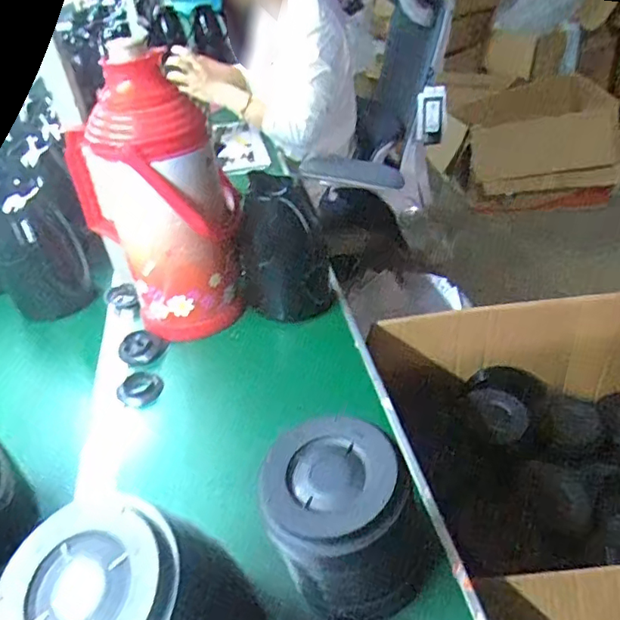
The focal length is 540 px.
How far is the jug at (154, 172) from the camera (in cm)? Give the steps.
Edge pixels: (111, 41), (229, 327)
Real size ≈ 41.7 cm
Size in the image = sqrt((229 - 111)^2 + (327 - 41)^2) = 309 px
Depth = focal length * real size / size in the image = 540 * 41.7 / 309 = 72.9 cm
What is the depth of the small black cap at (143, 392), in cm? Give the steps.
Edge pixels: (116, 389), (162, 389)
Real size ≈ 6.1 cm
Size in the image = 162 - 116 = 46 px
Depth = focal length * real size / size in the image = 540 * 6.1 / 46 = 71.6 cm
